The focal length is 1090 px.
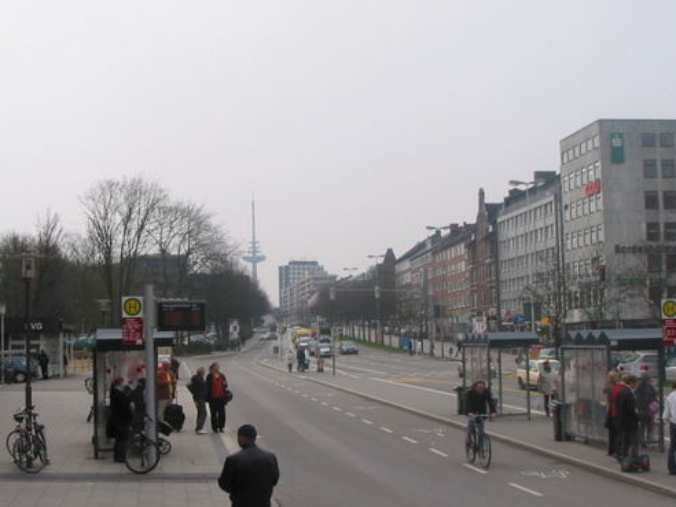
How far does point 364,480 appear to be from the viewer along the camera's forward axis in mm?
18595

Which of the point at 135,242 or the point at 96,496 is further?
the point at 135,242

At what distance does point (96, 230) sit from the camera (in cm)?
7765

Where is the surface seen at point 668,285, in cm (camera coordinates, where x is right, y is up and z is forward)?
(1913, -184, 6391)

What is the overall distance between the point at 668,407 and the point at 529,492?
116 inches

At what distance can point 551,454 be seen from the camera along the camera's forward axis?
22217mm

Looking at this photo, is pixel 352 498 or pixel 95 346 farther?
pixel 95 346

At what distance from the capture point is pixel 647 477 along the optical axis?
18.4m

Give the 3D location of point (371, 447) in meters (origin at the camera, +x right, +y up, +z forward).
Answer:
(0.75, -4.32, 24.28)

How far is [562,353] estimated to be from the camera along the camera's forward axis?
24.7 m

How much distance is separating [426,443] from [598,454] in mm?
4454

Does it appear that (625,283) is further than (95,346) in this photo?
Yes

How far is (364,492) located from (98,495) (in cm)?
414

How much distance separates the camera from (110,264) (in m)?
77.4

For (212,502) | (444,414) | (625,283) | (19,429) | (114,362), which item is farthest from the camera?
(625,283)

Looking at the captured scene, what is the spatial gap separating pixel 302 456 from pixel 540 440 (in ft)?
19.8

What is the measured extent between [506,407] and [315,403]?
7.06 metres

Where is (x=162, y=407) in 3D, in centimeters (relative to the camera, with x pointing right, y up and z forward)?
(-447, -393, 2761)

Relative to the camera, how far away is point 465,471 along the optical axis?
1981cm

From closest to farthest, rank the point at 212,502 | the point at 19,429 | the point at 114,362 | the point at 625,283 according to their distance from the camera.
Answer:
1. the point at 212,502
2. the point at 19,429
3. the point at 114,362
4. the point at 625,283

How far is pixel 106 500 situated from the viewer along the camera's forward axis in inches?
594

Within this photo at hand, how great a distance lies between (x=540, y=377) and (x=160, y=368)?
14.7 metres

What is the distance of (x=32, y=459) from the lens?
17865mm
